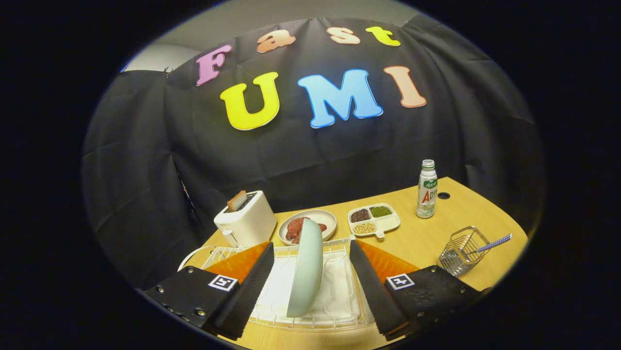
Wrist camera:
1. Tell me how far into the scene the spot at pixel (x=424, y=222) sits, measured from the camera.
36.4cm
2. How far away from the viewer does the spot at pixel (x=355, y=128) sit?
64.9cm
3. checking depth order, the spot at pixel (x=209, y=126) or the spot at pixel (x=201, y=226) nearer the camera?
the spot at pixel (x=209, y=126)
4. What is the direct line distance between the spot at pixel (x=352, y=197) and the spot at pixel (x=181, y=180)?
97.0cm
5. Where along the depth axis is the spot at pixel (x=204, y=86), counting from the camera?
57.2cm
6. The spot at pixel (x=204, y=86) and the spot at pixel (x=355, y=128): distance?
87.4cm
